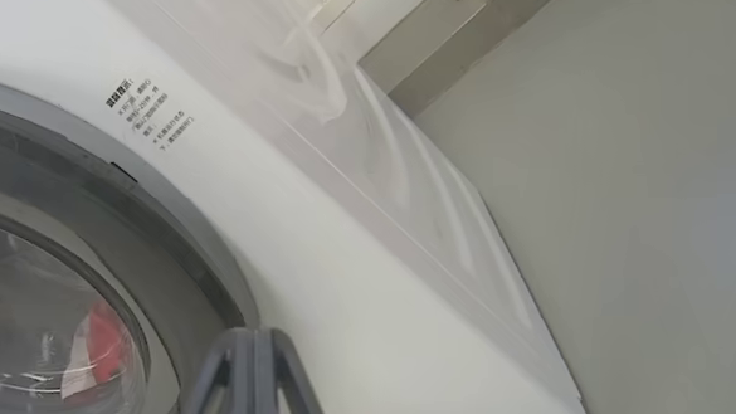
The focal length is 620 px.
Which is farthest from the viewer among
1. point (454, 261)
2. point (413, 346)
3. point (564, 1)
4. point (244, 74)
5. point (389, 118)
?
point (564, 1)

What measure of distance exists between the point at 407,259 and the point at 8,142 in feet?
0.85

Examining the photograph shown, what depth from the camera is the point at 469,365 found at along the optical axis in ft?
1.55

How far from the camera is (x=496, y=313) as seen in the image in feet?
1.69

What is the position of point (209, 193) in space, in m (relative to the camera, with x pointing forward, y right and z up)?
(0.367, -0.096, 0.009)

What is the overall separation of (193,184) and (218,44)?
0.10 metres

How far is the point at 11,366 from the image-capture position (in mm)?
514

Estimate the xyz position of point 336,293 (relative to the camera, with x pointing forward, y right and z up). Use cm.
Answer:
(42.2, -2.2, -5.9)

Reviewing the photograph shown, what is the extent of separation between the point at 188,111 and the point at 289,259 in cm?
12.1

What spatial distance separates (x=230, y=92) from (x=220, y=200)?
0.216 feet

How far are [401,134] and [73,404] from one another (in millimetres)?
427

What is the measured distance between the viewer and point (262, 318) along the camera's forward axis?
0.43 m

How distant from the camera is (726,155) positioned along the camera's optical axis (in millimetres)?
658

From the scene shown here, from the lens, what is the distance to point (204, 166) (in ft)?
1.17

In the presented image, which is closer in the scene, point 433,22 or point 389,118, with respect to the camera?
point 389,118

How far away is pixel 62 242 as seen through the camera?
337 mm

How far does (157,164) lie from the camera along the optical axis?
0.35 m

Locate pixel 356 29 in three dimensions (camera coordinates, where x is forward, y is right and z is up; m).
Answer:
(1.094, -0.023, 0.306)

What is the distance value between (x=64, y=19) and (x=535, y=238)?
57.7cm

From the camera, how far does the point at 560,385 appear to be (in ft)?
1.73

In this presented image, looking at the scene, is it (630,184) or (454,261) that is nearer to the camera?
(454,261)

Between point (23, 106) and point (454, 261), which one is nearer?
point (23, 106)

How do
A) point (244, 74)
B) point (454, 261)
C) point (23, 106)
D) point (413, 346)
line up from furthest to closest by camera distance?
1. point (454, 261)
2. point (413, 346)
3. point (244, 74)
4. point (23, 106)
